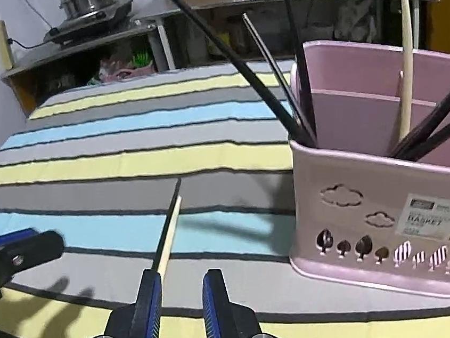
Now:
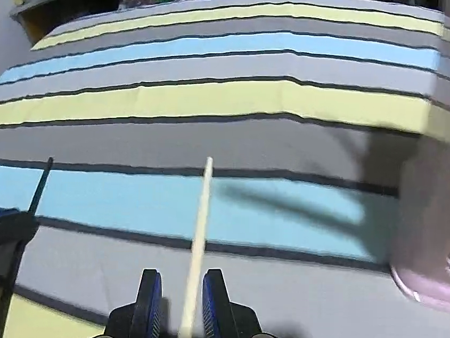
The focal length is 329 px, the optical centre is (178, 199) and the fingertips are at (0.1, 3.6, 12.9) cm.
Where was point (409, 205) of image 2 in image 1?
[300, 218]
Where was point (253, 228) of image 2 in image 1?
[198, 243]
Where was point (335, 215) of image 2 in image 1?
[253, 230]
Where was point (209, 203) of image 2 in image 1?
[175, 227]
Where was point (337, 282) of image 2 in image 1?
[253, 270]
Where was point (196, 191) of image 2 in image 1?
[163, 223]
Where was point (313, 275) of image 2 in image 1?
[237, 267]
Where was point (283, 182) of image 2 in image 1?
[219, 213]
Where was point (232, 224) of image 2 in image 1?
[185, 242]
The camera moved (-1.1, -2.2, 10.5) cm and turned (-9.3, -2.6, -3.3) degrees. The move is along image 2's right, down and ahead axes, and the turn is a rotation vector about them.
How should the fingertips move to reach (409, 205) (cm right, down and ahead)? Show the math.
Same point in image 1: (300, 218)
Lens distortion: too large to triangulate
Estimated depth ≈ 13.7 cm
Right of the camera ≈ 11.8 cm
Down from the camera ≈ 0.3 cm
Offset = (right, down, depth) - fingertips = (11.8, 0.3, 13.7) - (0.1, 3.6, 12.9) = (11.7, -3.3, 0.8) cm
Between the fingers? no
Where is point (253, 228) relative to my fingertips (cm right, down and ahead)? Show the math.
Same point in image 1: (198, 243)
Lens distortion: small
Without the rotation = (198, 243) rotated by (9.3, 2.6, 3.3) degrees = (212, 191)
Parallax in x = 212 - 253 = -41 px
Pixels from centre = 212 - 178 = 34 px
Depth = (focal length × move right - pixels from centre × move ahead) / parallax = (329 × (-1.1) - 34 × 10.5) / (-41) = (-361.9 - 357) / (-41) = -718.9 / (-41) = 17.5 cm
Right of the camera = (x - centre x) × depth / focal length = (253 - 178) × 17.5 / 329 = 4.0 cm
Down from the camera = (y - centre y) × depth / focal length = (228 - 199) × 17.5 / 329 = 1.5 cm
Offset = (right, down, depth) - fingertips = (4.0, 1.5, 17.5) - (0.1, 3.6, 12.9) = (3.9, -2.1, 4.6) cm
Between the fingers? no
